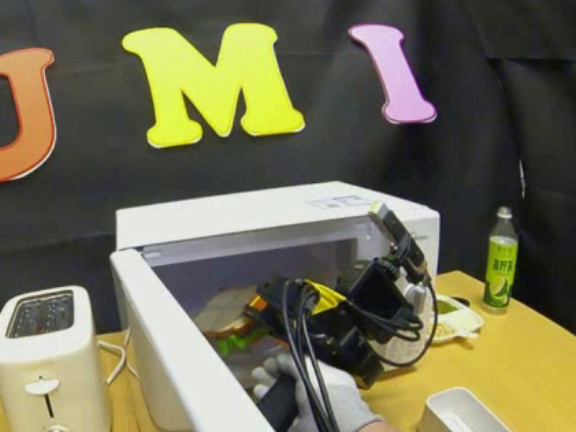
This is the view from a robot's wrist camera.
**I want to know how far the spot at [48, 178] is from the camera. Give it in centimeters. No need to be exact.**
74 cm

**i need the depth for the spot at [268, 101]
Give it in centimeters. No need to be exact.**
97 cm

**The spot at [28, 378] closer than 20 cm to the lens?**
no

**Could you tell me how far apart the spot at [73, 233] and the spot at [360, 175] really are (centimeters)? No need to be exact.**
67 cm

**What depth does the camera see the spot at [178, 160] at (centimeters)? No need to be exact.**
88 cm

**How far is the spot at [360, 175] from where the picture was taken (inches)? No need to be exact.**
41 in

